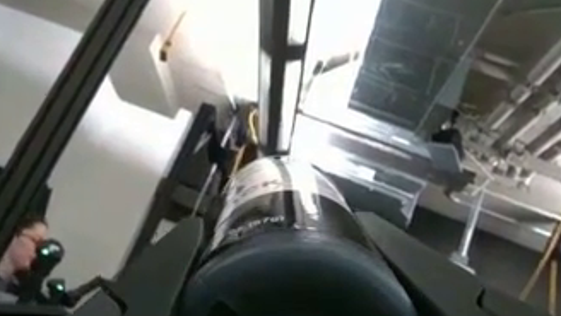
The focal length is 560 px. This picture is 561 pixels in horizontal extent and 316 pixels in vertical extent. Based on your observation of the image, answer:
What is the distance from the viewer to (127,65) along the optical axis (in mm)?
3485

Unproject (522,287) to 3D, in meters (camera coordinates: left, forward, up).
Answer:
(-1.607, 3.835, -0.867)

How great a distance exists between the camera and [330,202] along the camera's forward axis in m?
0.096

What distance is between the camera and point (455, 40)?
7.236 feet

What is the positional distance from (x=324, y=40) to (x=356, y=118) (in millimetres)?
569

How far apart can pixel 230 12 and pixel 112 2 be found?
2.244m

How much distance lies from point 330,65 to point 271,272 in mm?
2807

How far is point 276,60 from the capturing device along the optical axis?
7.281ft

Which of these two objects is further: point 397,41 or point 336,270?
point 397,41

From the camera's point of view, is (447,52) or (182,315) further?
(447,52)

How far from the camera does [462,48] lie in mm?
2244

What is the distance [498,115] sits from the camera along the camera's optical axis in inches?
113.71

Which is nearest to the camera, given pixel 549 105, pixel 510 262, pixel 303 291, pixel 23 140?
pixel 303 291

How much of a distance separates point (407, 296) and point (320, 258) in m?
0.014

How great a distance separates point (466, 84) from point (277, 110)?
3.164ft

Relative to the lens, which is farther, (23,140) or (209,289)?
(23,140)

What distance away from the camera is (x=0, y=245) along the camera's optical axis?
1.717 feet

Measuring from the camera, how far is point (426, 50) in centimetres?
232.4

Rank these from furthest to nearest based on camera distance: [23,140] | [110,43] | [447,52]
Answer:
[447,52] → [110,43] → [23,140]

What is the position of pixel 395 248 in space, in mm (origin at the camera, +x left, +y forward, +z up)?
(-18, 89, -14)

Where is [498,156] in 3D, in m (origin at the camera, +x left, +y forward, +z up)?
(-1.191, 3.144, 0.011)

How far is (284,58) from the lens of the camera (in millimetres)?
2211
